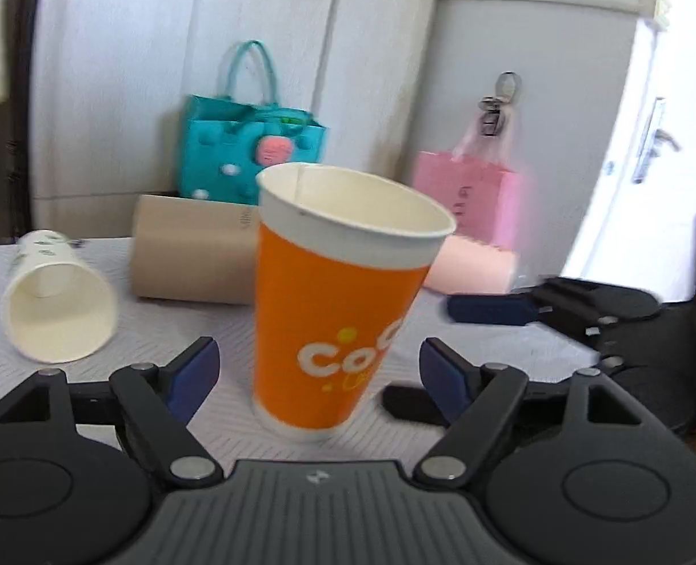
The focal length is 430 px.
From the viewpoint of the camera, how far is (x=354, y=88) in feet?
3.475

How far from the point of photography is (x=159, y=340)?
0.839ft

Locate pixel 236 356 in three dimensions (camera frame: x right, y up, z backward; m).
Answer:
(-0.071, -0.049, -0.267)

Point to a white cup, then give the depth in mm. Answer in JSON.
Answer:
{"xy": [55, 301], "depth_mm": 252}

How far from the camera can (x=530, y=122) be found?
0.891m

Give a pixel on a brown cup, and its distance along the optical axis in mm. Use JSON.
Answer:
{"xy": [192, 258], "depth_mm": 267}

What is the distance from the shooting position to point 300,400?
20.4 centimetres

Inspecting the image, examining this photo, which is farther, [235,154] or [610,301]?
[235,154]

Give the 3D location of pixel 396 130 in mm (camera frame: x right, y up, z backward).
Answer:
(153, 455, -1226)

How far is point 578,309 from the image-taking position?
197 millimetres

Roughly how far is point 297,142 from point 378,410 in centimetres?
67.9

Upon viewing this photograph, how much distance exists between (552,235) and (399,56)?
25.83 inches

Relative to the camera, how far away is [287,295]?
0.577 ft

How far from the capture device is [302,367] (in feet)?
0.629

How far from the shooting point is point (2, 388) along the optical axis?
17.7 cm

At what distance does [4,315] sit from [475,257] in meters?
0.368

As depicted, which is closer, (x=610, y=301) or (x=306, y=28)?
(x=610, y=301)

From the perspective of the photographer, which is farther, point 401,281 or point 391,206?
point 391,206

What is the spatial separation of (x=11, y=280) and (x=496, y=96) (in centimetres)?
107.8
